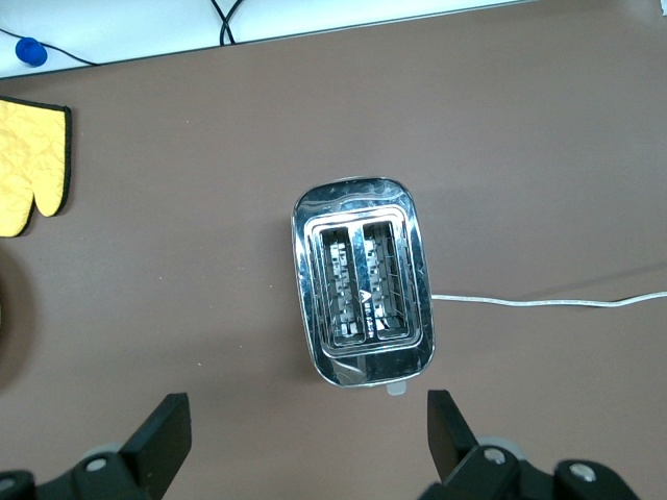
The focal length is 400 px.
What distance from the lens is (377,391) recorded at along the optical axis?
2.147 feet

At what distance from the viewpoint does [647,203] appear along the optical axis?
66.2 cm

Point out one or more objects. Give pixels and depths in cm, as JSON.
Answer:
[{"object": "toaster", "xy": [364, 282], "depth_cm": 47.8}]

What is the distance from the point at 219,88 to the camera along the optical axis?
2.194 ft

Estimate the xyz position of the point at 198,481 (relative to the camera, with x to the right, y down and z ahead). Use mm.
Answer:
(-223, 374, 649)

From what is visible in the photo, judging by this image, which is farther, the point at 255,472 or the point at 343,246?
the point at 255,472

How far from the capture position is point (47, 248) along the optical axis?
0.659 m

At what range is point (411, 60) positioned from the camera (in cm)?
67.0

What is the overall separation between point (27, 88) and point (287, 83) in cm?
43.5

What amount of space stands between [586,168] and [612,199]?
0.067m

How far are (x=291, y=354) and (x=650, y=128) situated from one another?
0.703 m

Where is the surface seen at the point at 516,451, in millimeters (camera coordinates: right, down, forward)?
(294, 326, 650)

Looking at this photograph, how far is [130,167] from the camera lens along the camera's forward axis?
2.179 feet

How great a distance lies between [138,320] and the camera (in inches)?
25.82

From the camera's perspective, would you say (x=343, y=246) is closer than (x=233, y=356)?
Yes

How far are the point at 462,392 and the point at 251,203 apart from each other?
46.1 cm

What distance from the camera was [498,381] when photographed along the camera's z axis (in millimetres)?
654
